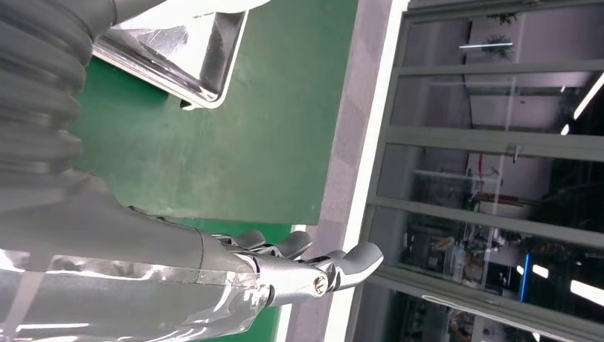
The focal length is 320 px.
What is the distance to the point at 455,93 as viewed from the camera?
2.559 meters

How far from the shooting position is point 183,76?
0.256m

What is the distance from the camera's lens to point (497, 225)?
2214mm

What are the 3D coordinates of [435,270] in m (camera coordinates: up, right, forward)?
(-0.742, 0.988, 2.368)

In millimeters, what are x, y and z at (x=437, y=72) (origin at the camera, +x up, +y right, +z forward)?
(795, 1094, 2598)

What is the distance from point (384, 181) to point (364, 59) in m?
0.979

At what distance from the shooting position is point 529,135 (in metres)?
2.210

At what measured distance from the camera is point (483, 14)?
2484mm

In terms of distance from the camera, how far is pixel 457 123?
2.510 m

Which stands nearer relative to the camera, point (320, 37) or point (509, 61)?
point (320, 37)

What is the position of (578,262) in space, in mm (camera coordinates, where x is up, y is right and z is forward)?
(-572, 1719, 1995)

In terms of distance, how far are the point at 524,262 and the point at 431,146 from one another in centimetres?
100.4

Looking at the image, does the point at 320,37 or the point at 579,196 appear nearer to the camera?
the point at 320,37

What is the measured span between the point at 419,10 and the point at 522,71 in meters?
0.921

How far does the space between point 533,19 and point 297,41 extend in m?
2.673

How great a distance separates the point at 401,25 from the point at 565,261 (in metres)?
2.084

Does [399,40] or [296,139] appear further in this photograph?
[399,40]

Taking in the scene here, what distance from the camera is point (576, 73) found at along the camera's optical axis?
2.199 meters

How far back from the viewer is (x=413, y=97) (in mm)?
2694

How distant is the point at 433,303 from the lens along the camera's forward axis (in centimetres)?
229.3

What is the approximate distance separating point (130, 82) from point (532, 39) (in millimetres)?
2896
